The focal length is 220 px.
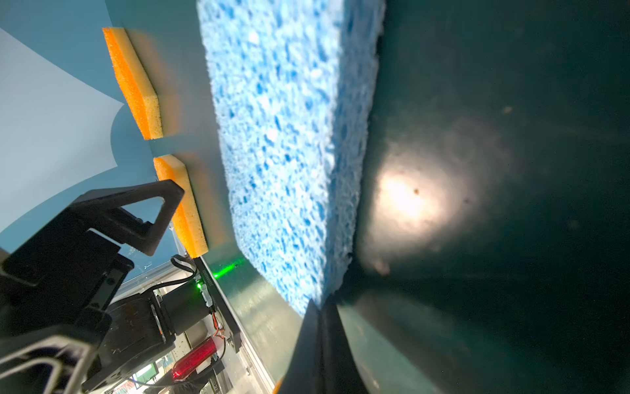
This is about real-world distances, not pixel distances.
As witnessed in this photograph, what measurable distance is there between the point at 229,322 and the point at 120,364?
124mm

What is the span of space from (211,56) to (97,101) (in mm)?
507

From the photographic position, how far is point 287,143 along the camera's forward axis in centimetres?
7.0

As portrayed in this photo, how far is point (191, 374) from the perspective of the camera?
2.148ft

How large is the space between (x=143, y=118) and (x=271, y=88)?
0.974 feet

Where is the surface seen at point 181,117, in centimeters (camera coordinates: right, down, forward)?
(-12.6, -5.6, 20.5)

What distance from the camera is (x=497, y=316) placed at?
5.3cm

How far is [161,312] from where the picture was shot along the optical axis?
0.320 m

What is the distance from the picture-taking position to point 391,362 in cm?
8.8

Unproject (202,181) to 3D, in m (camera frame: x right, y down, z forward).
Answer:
(-0.112, 0.000, 0.216)

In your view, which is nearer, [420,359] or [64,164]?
[420,359]

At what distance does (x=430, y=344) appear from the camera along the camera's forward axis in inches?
2.78

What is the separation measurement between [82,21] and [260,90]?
512 millimetres

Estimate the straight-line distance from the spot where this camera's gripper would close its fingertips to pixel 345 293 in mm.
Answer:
15

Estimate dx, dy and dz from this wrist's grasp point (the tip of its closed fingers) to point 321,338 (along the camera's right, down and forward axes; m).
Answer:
(0.003, -0.003, -0.024)

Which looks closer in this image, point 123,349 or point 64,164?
point 123,349

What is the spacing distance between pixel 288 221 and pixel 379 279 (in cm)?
3.8

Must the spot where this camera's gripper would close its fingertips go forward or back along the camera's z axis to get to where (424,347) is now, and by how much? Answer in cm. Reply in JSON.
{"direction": "back", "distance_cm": 2.1}

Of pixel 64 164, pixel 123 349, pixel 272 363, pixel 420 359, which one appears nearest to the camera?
pixel 420 359

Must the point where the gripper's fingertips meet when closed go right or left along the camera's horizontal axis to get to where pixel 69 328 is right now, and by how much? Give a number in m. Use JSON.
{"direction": "left", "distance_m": 0.091}

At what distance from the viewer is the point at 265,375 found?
270 mm

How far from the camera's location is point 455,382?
0.068m

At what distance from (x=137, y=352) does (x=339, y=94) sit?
1.293 feet

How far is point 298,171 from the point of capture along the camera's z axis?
2.79 inches

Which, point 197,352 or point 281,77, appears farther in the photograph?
point 197,352

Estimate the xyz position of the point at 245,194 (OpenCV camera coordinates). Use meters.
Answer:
(-0.035, 0.006, 0.107)

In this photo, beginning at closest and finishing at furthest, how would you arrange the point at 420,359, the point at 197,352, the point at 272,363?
the point at 420,359, the point at 272,363, the point at 197,352
